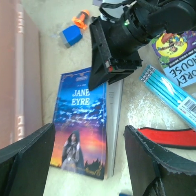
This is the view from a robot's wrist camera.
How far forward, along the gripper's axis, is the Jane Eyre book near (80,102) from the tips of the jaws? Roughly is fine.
16cm
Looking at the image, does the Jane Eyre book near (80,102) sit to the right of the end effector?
no
